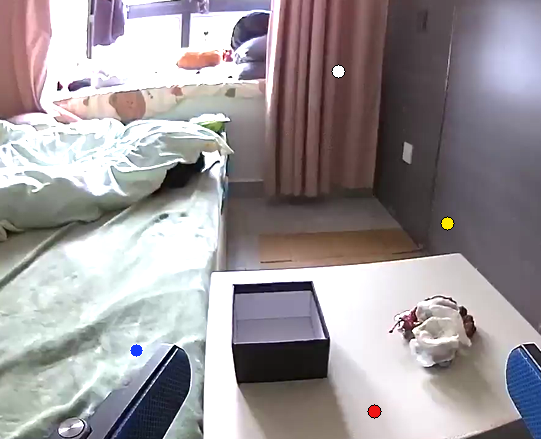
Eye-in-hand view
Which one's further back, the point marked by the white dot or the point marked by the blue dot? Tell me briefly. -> Looks like the point marked by the white dot.
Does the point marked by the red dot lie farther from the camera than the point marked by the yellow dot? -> no
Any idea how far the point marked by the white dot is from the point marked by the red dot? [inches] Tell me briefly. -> Roughly 66.8 in.
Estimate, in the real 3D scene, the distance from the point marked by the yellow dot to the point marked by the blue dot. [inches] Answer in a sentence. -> That's roughly 46.4 in.
